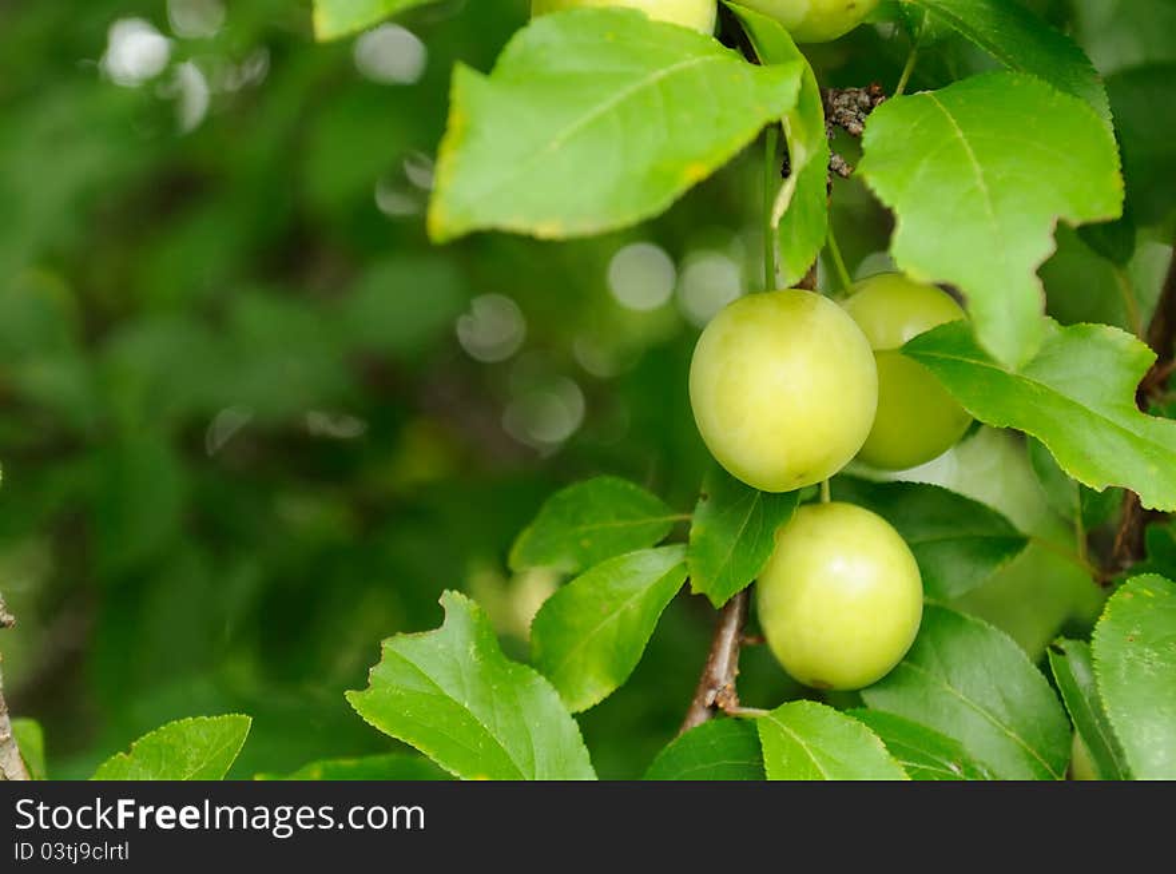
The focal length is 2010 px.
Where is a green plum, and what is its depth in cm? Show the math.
Position in the image: (783, 388)
Edge pixels: (781, 292), (786, 489)
Size in pixels = sqrt((786 - 781)^2 + (489 - 292)^2) = 197 px
Real size ≈ 3.5 cm
Distance from the camera = focal length * real size / size in pixels = 2010 * 3.5 / 197 = 35.7 cm
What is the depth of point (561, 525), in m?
0.421
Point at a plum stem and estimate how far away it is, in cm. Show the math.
Position in the image: (769, 205)
Edge pixels: (769, 290), (771, 124)
Size in pixels = sqrt((771 - 769)^2 + (290 - 124)^2) = 166 px
Real size ≈ 2.9 cm
Distance from the camera = focal length * real size / size in pixels = 2010 * 2.9 / 166 = 35.1 cm
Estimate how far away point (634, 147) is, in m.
0.303
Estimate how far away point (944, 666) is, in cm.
39.1
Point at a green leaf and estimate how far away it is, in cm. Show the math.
Position in the image: (595, 126)
Edge pixels: (437, 174), (798, 64)
Size in pixels = sqrt((798 - 437)^2 + (174 - 64)^2) = 377 px
Real size ≈ 5.7 cm
Distance from the camera = focal length * real size / size in pixels = 2010 * 5.7 / 377 = 30.4 cm
